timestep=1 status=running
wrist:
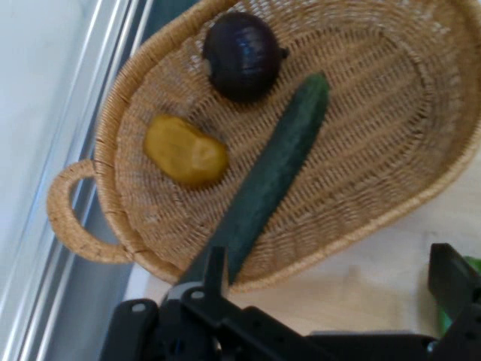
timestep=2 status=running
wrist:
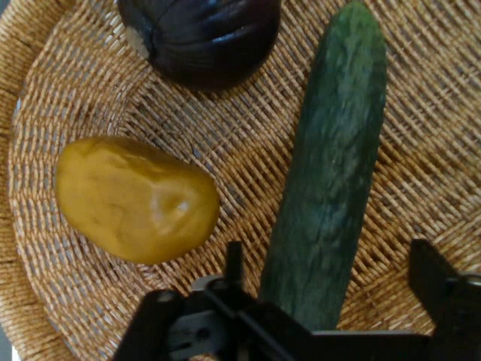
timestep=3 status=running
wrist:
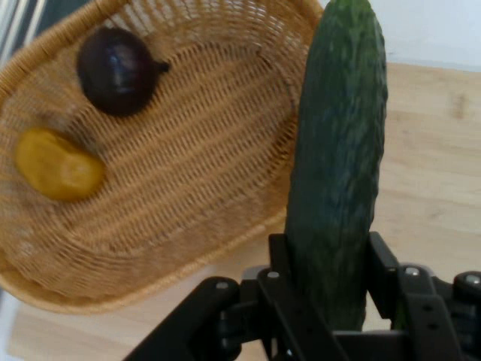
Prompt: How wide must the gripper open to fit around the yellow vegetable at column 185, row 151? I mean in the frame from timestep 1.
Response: About 5.3 cm

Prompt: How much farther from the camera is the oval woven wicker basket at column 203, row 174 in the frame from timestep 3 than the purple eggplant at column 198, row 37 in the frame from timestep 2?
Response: 24.1 cm

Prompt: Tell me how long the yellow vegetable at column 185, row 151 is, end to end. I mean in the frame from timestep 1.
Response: About 8.8 cm

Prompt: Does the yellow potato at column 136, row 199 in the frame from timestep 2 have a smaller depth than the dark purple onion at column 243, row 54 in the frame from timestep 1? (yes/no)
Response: Yes

